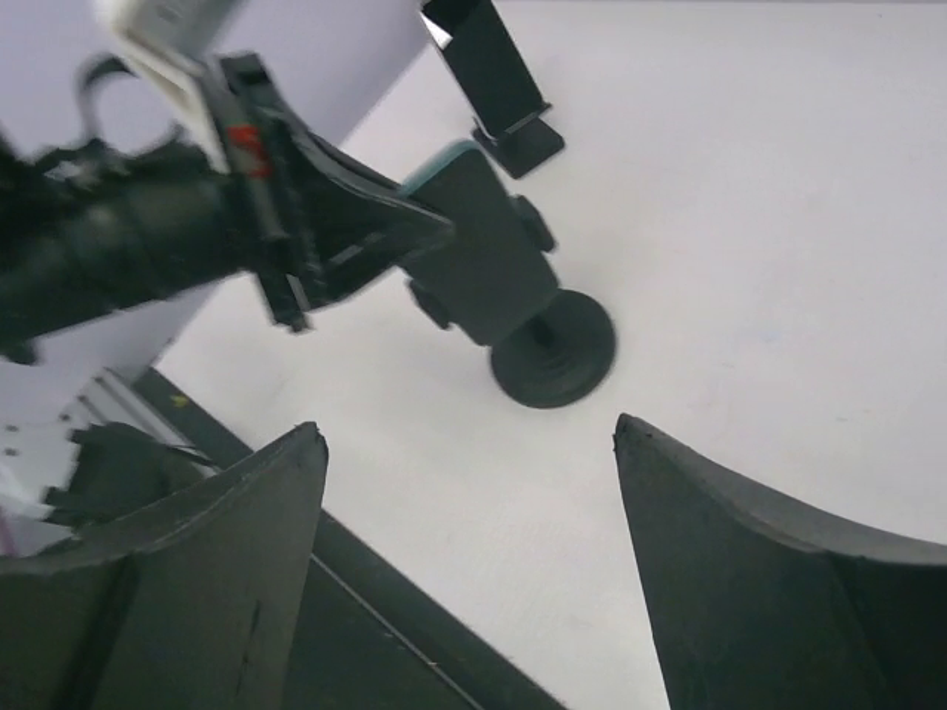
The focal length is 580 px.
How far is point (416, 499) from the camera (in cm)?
48.1
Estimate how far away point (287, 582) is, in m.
0.12
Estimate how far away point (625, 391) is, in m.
0.46
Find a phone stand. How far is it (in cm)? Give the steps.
Position in the image: (489, 284)
Edges: (457, 325), (552, 236)
Span in pixels = sqrt((552 - 457)**2 + (325 - 236)**2) = 130 px
Actual span ~ 7.9 cm
Depth = focal length * actual span / span in pixels = 580 * 7.9 / 130 = 35.2 cm
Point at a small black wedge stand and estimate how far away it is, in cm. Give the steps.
Position in the image: (481, 55)
Edges: (465, 93), (523, 61)
Span in pixels = sqrt((523 - 465)**2 + (93 - 61)**2) = 66 px
Actual span ~ 6.7 cm
Depth = focal length * actual span / span in pixels = 580 * 6.7 / 66 = 58.9 cm
